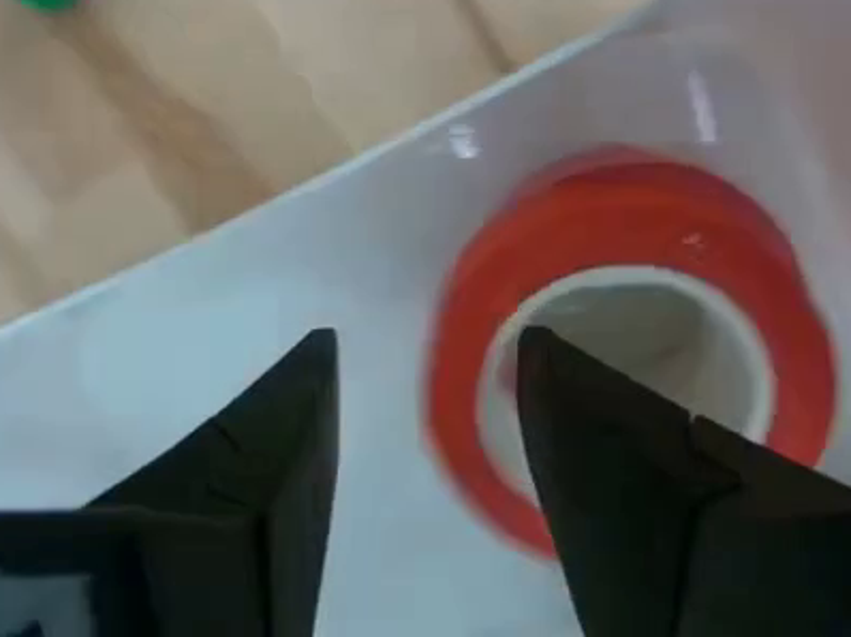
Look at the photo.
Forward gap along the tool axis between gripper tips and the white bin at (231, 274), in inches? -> 2.5
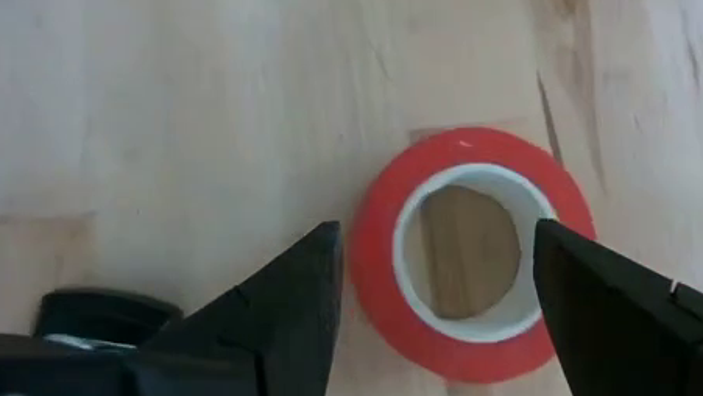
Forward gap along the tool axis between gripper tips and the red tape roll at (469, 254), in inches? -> 1.3
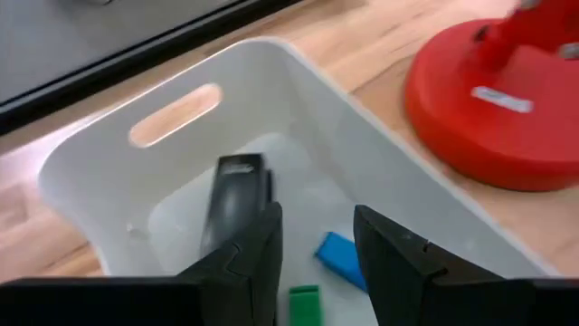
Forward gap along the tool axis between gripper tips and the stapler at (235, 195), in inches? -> 1.8
